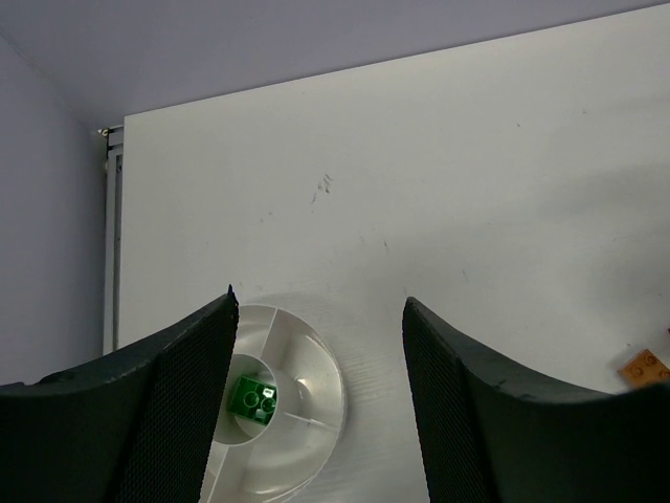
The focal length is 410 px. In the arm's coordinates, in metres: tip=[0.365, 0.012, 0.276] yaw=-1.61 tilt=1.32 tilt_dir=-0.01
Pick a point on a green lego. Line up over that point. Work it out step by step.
Green lego: pixel (252, 402)
Where the gripper would land: (355, 390)
Offset right in the picture: about -0.077 m
Offset up in the picture: about -0.018 m
Picture right, in the arm's axes = (cos(yaw), sin(yaw)) = (cos(-1.61), sin(-1.61)) = (-0.039, -0.999)
Picture up, in the arm's axes = (-sin(yaw), cos(yaw)) = (0.999, -0.039)
Move = offset right * picture right + offset up * picture up = -0.077 * (-0.039, -0.999) + (-0.018) * (0.999, -0.039) = (-0.015, 0.078) m
New position = tip + move = (0.365, 0.012) + (-0.015, 0.078) = (0.350, 0.090) m
Distance to move = sqrt((-0.015)^2 + 0.078^2) = 0.079 m
Already lined up (within 0.02 m)? 0.079 >= 0.02, so no
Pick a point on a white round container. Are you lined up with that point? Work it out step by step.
White round container: pixel (259, 463)
Where the gripper would land: (355, 390)
Offset right in the picture: about -0.083 m
Offset up in the picture: about -0.063 m
Picture right, in the arm's axes = (cos(yaw), sin(yaw)) = (cos(-1.61), sin(-1.61)) = (-0.039, -0.999)
Picture up, in the arm's axes = (-sin(yaw), cos(yaw)) = (0.999, -0.039)
Move = offset right * picture right + offset up * picture up = -0.083 * (-0.039, -0.999) + (-0.063) * (0.999, -0.039) = (-0.060, 0.085) m
New position = tip + move = (0.365, 0.012) + (-0.060, 0.085) = (0.305, 0.097) m
Distance to move = sqrt((-0.060)^2 + 0.085^2) = 0.104 m
Lined up (within 0.02 m)? 0.104 >= 0.02, so no
